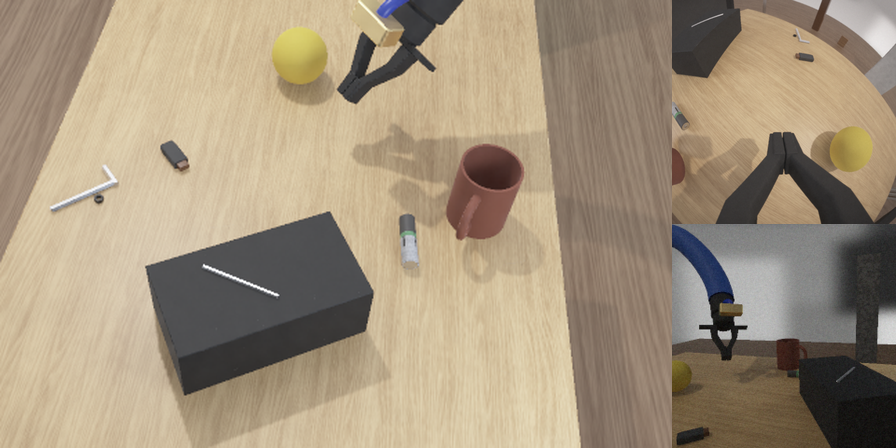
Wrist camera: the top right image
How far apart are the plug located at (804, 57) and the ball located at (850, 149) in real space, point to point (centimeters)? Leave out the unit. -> 21
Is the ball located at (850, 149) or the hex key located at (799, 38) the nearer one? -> ball
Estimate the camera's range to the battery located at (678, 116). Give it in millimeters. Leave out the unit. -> 125
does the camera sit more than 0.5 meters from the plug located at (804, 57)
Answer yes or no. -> no
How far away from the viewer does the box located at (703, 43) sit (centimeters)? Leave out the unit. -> 13
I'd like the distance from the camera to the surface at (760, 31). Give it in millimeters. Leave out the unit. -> 258
